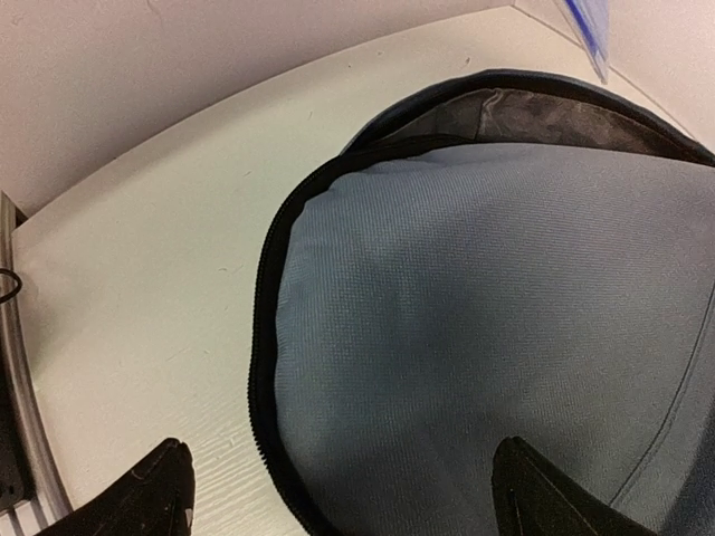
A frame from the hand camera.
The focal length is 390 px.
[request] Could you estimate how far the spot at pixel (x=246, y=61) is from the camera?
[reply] roughly 35.3cm
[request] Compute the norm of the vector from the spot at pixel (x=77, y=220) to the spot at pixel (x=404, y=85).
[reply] roughly 33.7cm
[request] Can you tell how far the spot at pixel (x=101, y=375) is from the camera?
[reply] roughly 22.2cm
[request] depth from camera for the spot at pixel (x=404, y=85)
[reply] roughly 35.1cm
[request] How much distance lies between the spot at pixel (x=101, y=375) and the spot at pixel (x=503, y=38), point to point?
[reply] roughly 55.3cm
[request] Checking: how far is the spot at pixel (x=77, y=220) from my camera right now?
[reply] roughly 28.6cm
